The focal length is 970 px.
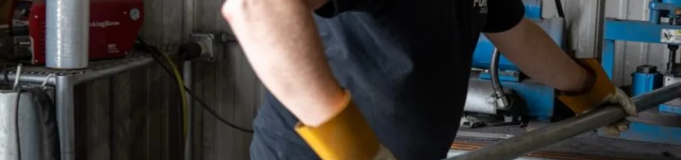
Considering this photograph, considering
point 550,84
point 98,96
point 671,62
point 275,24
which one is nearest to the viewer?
point 275,24

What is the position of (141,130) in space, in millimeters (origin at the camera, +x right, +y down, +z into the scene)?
(-611, 155, 3038)

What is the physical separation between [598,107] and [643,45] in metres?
0.77

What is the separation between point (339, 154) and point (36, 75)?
1.31m

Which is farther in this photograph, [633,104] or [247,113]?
[247,113]

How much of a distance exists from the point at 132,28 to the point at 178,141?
24.8 inches

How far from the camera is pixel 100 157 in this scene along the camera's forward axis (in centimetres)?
274

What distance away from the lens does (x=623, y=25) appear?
2268mm

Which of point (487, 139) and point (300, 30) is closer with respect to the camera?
point (300, 30)

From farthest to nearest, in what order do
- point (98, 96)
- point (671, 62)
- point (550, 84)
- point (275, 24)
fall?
point (98, 96), point (671, 62), point (550, 84), point (275, 24)

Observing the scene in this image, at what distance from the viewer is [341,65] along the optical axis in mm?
1424

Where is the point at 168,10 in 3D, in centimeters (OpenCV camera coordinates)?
(-52, -21, 299)

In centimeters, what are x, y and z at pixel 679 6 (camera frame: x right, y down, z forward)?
(79, -17, 222)

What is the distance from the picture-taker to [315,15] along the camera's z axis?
4.34 feet

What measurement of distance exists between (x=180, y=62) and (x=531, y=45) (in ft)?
4.29

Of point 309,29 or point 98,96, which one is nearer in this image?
point 309,29

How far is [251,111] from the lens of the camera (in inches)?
119

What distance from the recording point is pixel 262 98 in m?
3.00

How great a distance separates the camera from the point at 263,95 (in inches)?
117

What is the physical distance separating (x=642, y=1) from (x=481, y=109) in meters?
0.59

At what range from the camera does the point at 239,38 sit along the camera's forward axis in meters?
1.16

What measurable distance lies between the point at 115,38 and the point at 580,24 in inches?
49.3

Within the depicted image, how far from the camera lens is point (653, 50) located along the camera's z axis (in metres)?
2.62
